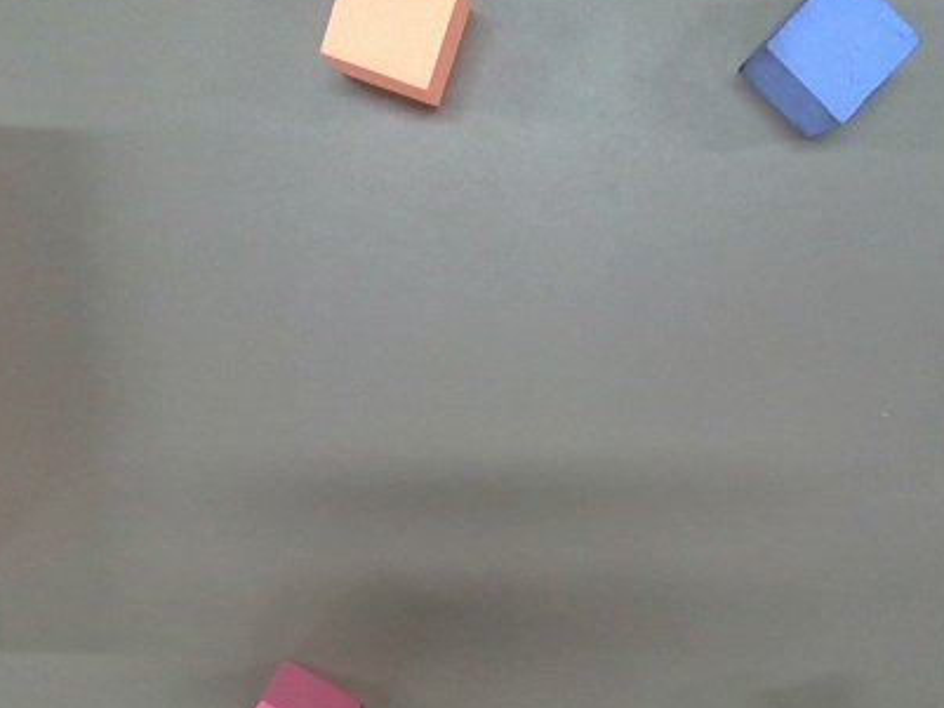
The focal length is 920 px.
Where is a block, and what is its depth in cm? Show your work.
Pixel: (843, 41)
Edges: (793, 15), (871, 93)
Size in pixels = sqrt((871 - 793)^2 + (93 - 15)^2) = 110 px
Actual size ≈ 5.8 cm
Distance = focal length * actual size / size in pixels = 920 * 5.8 / 110 = 48.5 cm
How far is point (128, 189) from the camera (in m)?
0.553
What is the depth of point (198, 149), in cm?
54.8
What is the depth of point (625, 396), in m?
0.570
